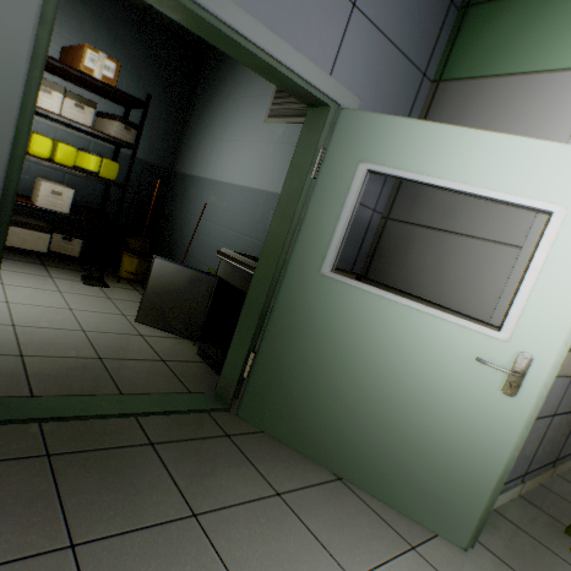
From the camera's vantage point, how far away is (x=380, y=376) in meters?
2.23

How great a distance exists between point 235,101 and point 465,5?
262cm

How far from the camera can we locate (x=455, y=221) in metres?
2.63

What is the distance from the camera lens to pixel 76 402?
6.79 feet

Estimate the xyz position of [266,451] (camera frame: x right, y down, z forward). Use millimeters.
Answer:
(-122, 999, 2344)

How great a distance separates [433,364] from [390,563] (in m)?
0.95

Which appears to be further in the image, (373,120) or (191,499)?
(373,120)

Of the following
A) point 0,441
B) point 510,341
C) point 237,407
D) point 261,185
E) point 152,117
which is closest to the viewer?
point 0,441

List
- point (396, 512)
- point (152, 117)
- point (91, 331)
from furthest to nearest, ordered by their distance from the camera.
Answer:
point (152, 117)
point (91, 331)
point (396, 512)

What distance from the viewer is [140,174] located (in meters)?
5.40

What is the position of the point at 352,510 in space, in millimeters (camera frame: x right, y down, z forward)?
(345, 1192, 2101)

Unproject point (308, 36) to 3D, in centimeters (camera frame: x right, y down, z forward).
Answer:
(11, -135, 215)

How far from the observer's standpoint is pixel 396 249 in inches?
114

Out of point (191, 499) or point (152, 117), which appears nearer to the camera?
point (191, 499)

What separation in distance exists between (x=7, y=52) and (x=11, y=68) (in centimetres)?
5

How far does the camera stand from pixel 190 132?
542 centimetres

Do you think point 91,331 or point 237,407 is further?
point 91,331

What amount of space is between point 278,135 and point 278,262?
2010 millimetres

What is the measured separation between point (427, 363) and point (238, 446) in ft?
3.82

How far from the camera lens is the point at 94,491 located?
157 cm

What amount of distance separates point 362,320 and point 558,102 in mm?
1630

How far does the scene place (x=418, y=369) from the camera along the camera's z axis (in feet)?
7.08

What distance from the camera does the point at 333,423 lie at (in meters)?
2.33
